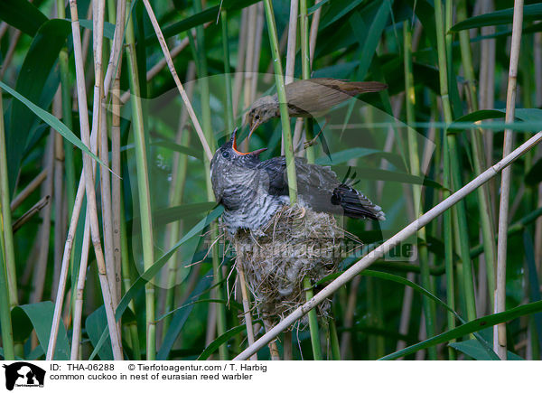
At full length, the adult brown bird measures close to 12.4 cm.
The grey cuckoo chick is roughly 6.6 cm across.
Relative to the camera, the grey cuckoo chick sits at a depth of 68.8 cm.
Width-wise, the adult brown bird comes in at 3.2 cm.
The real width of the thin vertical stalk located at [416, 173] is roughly 0.8 cm.
